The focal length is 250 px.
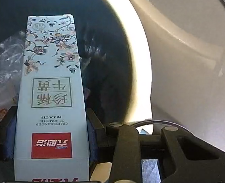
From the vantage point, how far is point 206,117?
24.1 cm

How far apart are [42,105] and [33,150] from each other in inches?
1.03

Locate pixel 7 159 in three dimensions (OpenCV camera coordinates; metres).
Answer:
(-0.042, 0.030, 0.097)

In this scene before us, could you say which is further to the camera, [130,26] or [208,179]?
[130,26]

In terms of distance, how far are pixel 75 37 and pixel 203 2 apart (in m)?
0.093

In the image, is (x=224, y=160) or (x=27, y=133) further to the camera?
(x=27, y=133)

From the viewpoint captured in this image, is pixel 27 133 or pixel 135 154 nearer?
pixel 135 154

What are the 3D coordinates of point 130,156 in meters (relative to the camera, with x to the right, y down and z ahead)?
(0.007, 0.022, 0.083)

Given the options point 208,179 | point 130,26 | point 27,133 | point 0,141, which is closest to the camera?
point 208,179

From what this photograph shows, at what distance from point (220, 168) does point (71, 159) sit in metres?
0.069

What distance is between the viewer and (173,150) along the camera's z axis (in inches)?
3.29

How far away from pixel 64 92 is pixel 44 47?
0.041m

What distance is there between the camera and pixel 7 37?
401mm

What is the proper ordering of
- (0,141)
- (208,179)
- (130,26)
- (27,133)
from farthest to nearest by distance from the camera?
1. (130,26)
2. (27,133)
3. (0,141)
4. (208,179)

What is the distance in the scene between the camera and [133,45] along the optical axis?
8.50 inches

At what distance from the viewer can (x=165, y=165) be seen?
0.284ft

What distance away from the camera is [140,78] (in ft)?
0.711

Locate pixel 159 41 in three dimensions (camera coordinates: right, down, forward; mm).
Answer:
(47, -47, 240)

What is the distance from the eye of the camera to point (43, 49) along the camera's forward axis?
15.7 centimetres

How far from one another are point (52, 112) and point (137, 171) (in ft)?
0.225

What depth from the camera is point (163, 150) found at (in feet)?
0.314

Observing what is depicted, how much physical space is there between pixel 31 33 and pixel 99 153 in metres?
0.105

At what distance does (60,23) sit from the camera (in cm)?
17.7
